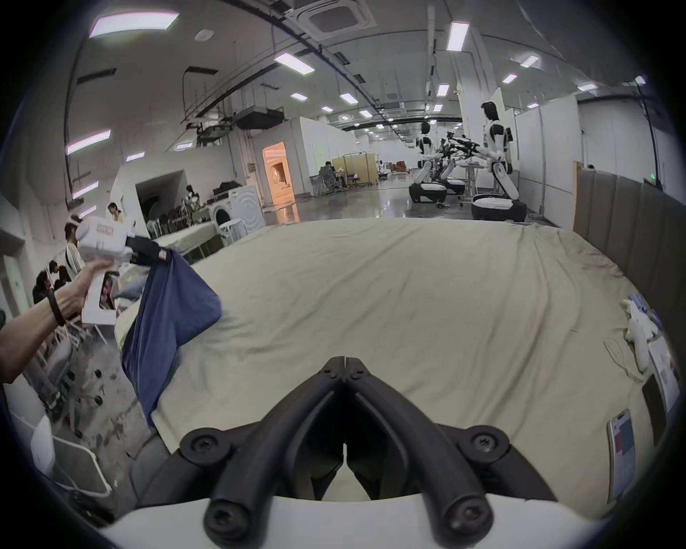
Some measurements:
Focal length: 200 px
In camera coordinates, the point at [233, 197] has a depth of 2.39 metres.
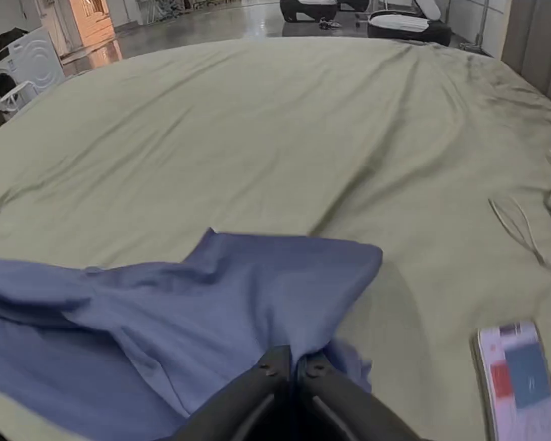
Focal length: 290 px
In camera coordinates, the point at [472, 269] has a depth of 0.23 metres.
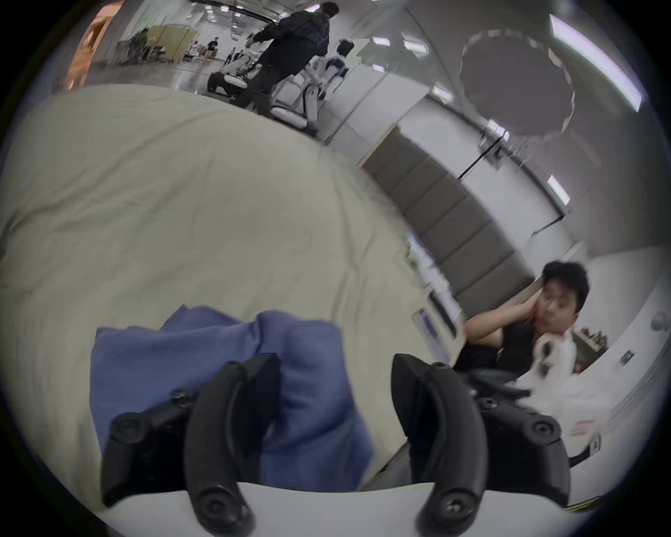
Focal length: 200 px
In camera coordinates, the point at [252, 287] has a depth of 0.20 metres.
